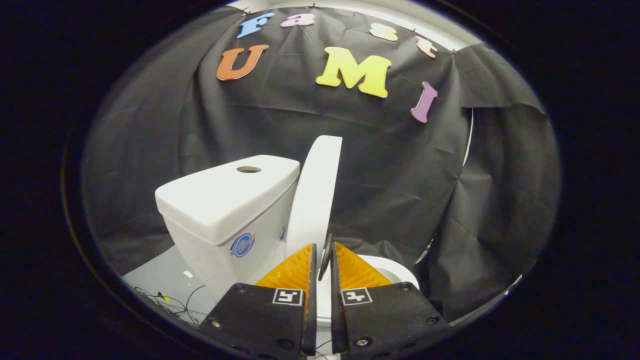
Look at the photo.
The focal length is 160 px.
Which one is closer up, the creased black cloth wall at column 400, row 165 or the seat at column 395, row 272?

seat

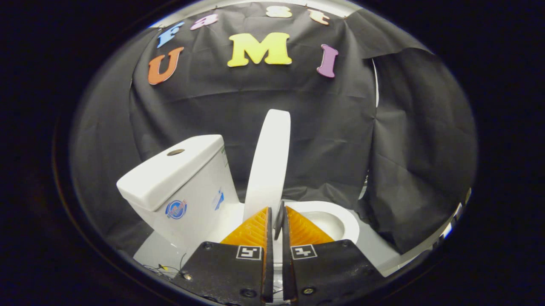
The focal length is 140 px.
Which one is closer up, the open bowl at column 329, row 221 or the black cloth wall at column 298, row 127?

open bowl

